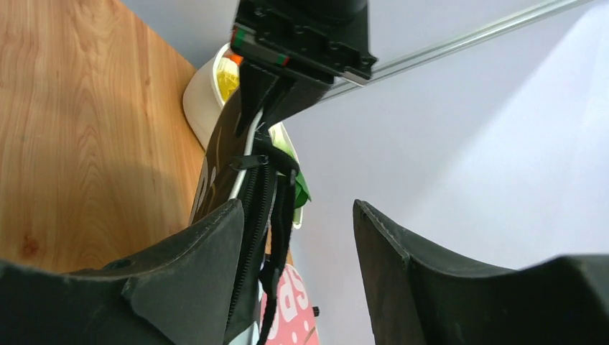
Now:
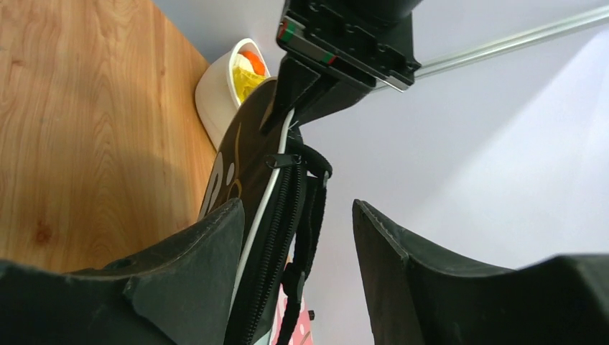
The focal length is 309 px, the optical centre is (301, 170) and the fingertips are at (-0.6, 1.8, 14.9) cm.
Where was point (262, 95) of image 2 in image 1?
[236, 99]
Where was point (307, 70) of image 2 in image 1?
[263, 72]
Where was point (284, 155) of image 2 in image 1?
[249, 157]
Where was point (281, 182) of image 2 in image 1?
[247, 183]
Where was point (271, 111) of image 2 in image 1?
[240, 115]
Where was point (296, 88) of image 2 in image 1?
[261, 90]
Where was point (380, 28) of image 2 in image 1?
[333, 26]
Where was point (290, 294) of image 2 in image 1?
[267, 290]
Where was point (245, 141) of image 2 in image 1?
[223, 145]
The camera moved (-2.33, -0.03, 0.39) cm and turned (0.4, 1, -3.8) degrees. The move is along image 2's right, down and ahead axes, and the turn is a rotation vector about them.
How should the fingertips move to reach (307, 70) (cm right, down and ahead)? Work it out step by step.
In image 1: (263, 72)
Lens distortion: small
With the camera's turn undone = (263, 72) rotated by (-0.4, -1, 3.8) degrees = (264, 72)
Parallax in x = 264 - 307 = -43 px
Pixels from centre = 264 - 301 = -37 px
Depth = (focal length * move right - pixels from centre * move ahead) / parallax = (309 * (-2.33) - (-37) * 0.39) / (-43) = (-719.97 - (-14.43)) / (-43) = -705.54 / (-43) = 16.4 cm
Right of the camera = (x - centre x) * depth / focal length = (307 - 301) * 16.4 / 309 = 0.3 cm
Down from the camera = (y - centre y) * depth / focal length = (70 - 170) * 16.4 / 309 = -5.3 cm
Offset = (right, down, depth) - fingertips = (0.3, -5.3, 16.4) - (-0.6, 1.8, 14.9) = (0.9, -7.1, 1.5) cm
Between the fingers? no
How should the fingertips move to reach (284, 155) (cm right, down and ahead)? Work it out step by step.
In image 1: (249, 157)
Lens distortion: small
With the camera's turn undone = (249, 157) rotated by (-0.4, -1, 3.8) degrees = (244, 156)
Parallax in x = 244 - 284 = -40 px
Pixels from centre = 244 - 301 = -57 px
Depth = (focal length * move right - pixels from centre * move ahead) / parallax = (309 * (-2.33) - (-57) * 0.39) / (-40) = (-719.97 - (-22.23)) / (-40) = -697.74 / (-40) = 17.4 cm
Right of the camera = (x - centre x) * depth / focal length = (284 - 301) * 17.4 / 309 = -1.0 cm
Down from the camera = (y - centre y) * depth / focal length = (155 - 170) * 17.4 / 309 = -0.8 cm
Offset = (right, down, depth) - fingertips = (-1.0, -0.8, 17.4) - (-0.6, 1.8, 14.9) = (-0.4, -2.6, 2.5) cm
Between the fingers? no
